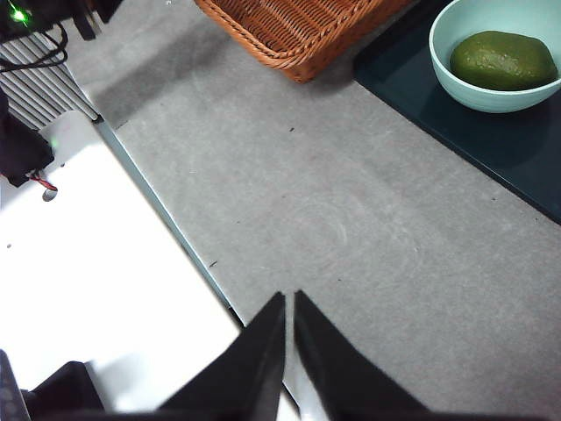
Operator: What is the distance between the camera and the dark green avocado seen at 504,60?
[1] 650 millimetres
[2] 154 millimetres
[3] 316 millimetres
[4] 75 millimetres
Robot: [3]
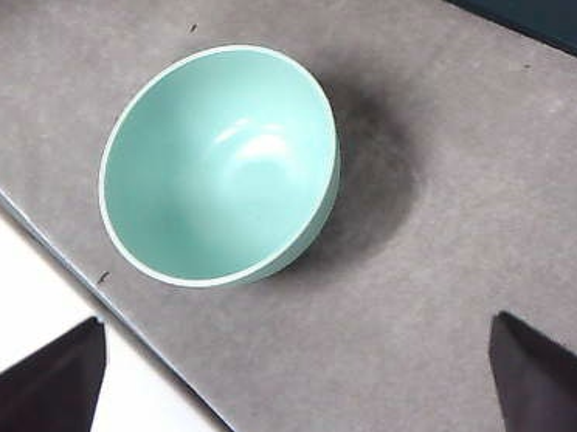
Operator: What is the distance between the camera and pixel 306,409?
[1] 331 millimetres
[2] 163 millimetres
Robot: [1]
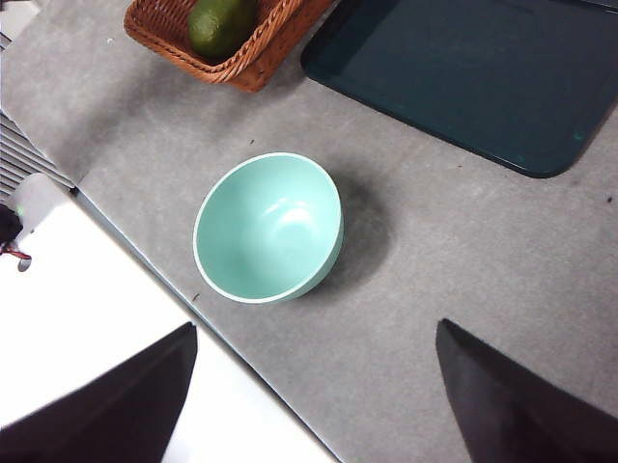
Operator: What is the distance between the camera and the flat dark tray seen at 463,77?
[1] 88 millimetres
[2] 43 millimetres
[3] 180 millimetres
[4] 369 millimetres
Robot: [4]
